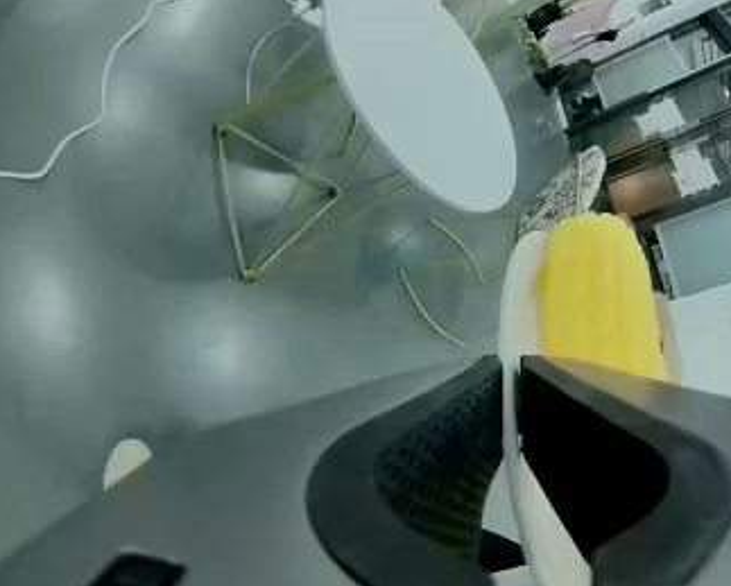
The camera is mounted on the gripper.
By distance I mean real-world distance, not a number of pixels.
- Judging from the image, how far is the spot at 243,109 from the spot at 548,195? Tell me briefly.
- Around 97.5 centimeters.
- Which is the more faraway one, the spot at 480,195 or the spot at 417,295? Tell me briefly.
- The more distant is the spot at 417,295.
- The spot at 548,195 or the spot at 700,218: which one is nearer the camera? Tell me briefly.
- The spot at 548,195 is closer.
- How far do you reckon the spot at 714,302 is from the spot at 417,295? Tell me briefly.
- The distance is about 295.8 centimeters.
